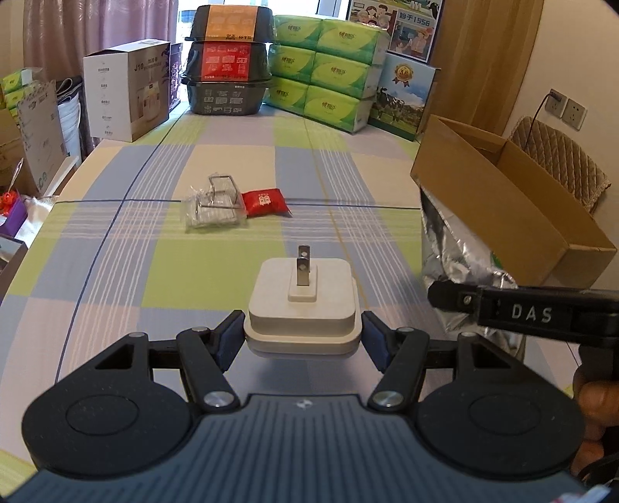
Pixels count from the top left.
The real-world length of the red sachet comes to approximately 5.1 cm.
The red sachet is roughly 3.5 cm across.
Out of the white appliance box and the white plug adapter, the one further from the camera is the white appliance box.
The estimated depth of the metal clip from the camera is 32.8 cm.
